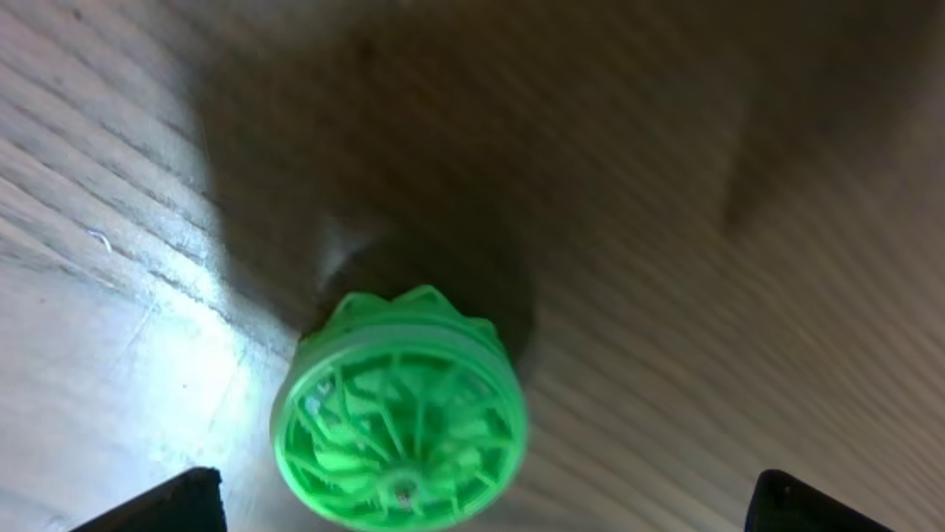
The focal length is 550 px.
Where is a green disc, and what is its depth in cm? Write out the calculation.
Location: (400, 412)
Edges: (272, 425), (521, 400)
Apparent span = sqrt((521 - 272)^2 + (425 - 400)^2) = 250 px
Physical span: about 4.8 cm
Depth = focal length * physical span / apparent span = 550 * 4.8 / 250 = 10.6 cm
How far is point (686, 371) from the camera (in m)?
0.14
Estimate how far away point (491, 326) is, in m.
0.12
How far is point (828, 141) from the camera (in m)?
0.12
